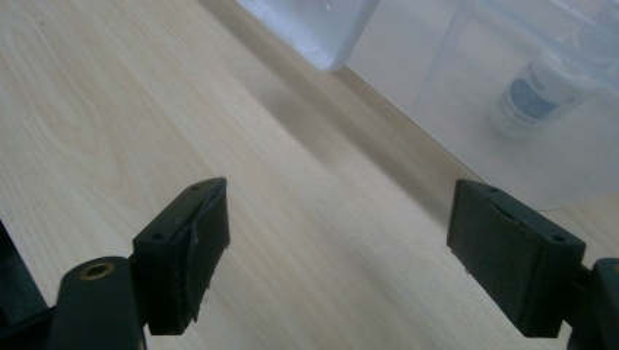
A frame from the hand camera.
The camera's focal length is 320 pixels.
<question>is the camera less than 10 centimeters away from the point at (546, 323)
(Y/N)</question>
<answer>Y</answer>
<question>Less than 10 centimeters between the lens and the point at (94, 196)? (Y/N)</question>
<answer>N</answer>
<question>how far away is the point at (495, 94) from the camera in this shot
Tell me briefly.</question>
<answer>Seen from the camera, the point at (495, 94) lies at a depth of 19.0 centimeters.</answer>
